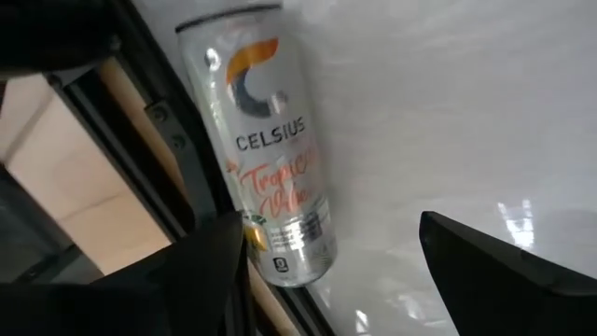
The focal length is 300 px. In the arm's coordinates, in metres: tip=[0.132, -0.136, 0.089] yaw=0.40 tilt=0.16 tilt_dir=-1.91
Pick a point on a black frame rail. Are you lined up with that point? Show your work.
Black frame rail: at (180, 159)
Spot straight below the gripper: (333, 138)
Error right in the picture: about -0.089 m
Error up in the picture: about -0.007 m
Picture right, in the arm's axes = (cos(yaw), sin(yaw)) = (cos(0.40), sin(0.40)) = (0.921, 0.389)
Picture up, in the arm's axes = (-sin(yaw), cos(yaw)) = (-0.389, 0.921)
Move = error right * picture right + error up * picture up = -0.089 * (0.921, 0.389) + (-0.007) * (-0.389, 0.921) = (-0.079, -0.041) m
Target = tip + move = (0.132, -0.136) + (-0.079, -0.041) = (0.053, -0.177) m
Distance to move = sqrt((-0.079)^2 + (-0.041)^2) = 0.089 m
Lined up (within 0.02 m)? 0.089 >= 0.02, so no
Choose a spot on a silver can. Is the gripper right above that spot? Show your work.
Silver can: at (270, 160)
Spot straight below the gripper: (333, 138)
Error right in the picture: about -0.028 m
Error up in the picture: about 0.009 m, after correcting for the viewing angle (in raw pixels, the point is below the landing spot)
Picture right, in the arm's axes = (cos(yaw), sin(yaw)) = (cos(0.40), sin(0.40)) = (0.921, 0.389)
Picture up, in the arm's axes = (-sin(yaw), cos(yaw)) = (-0.389, 0.921)
Move = error right * picture right + error up * picture up = -0.028 * (0.921, 0.389) + 0.009 * (-0.389, 0.921) = (-0.029, -0.003) m
Target = tip + move = (0.132, -0.136) + (-0.029, -0.003) = (0.103, -0.139) m
Distance to move = sqrt((-0.029)^2 + (-0.003)^2) = 0.029 m
Lined up (within 0.02 m)? 0.029 >= 0.02, so no
